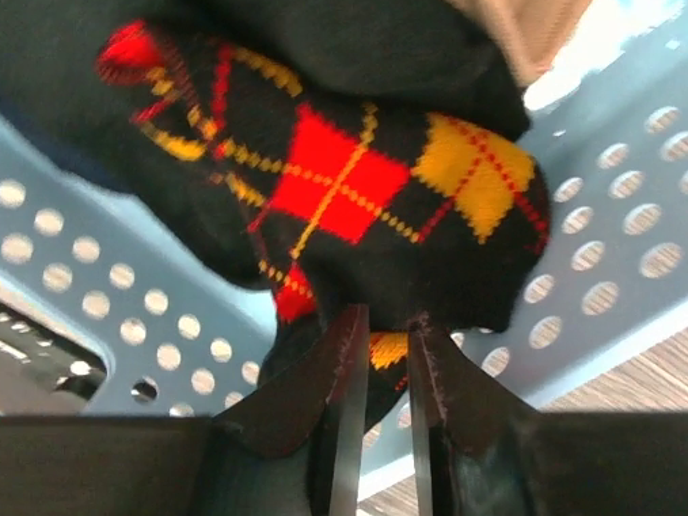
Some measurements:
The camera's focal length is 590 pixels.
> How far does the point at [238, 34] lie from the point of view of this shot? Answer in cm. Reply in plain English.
The photo places the point at [238, 34] at a depth of 15.1 centimeters.
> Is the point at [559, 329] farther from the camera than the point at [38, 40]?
no
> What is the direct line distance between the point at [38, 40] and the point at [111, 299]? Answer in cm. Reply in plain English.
Measured point to point, the point at [38, 40] and the point at [111, 299] are 8.8 centimeters apart.
